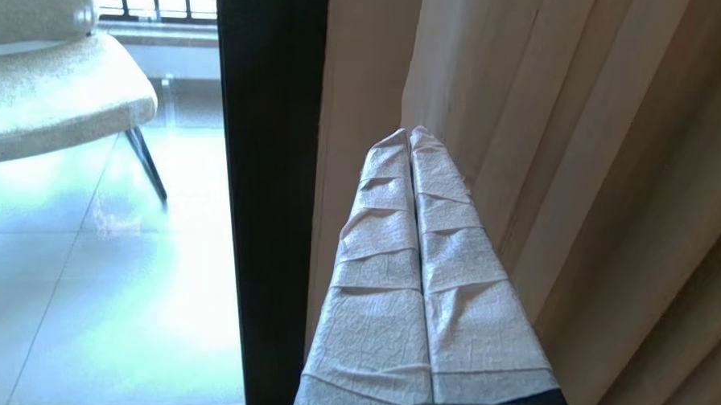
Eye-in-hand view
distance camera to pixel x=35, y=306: 145.3 cm
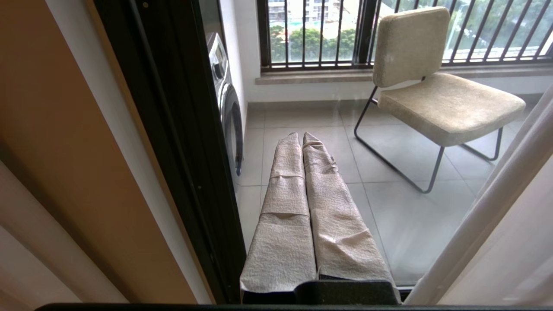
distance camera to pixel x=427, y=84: 173.4 cm
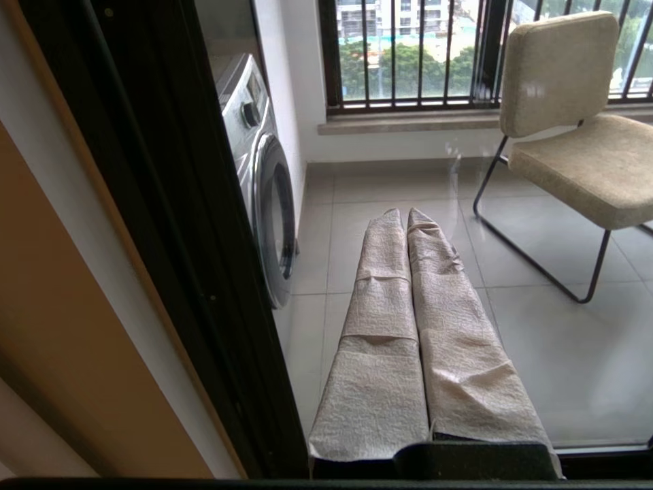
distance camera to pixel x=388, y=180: 214.2 cm
